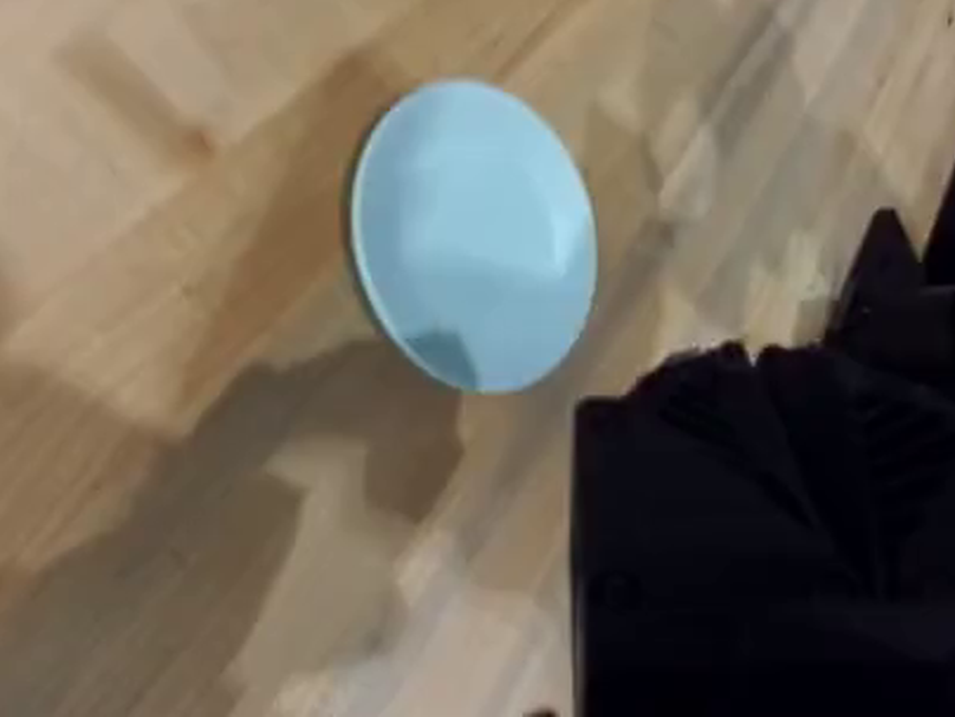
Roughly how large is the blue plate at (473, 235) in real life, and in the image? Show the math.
Real span ≈ 11.3 cm
Opposite edges: (472, 81), (472, 391)
Apparent span = 391 - 81 = 310 px
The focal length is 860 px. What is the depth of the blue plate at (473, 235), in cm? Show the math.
Distance from the camera = focal length × real span / apparent span = 860 × 11.3 / 310 = 31.3 cm
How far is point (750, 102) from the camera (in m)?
0.474
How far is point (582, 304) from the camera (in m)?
0.346
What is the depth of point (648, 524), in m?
0.136
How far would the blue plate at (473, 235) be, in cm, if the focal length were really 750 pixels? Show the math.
Distance from the camera = focal length × real span / apparent span = 750 × 11.3 / 310 = 27.3 cm
